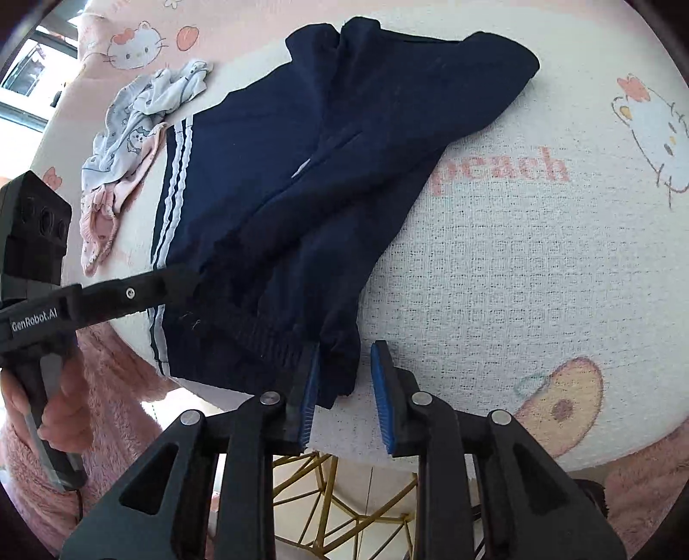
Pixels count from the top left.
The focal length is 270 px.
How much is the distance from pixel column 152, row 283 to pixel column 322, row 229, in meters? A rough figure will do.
0.10 m
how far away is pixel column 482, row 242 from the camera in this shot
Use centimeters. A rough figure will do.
11 cm
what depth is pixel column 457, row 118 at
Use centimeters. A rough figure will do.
12 cm
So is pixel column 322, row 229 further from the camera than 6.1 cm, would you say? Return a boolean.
True
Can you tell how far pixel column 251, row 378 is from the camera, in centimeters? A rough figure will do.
15 cm
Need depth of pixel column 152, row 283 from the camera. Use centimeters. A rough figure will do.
11 cm
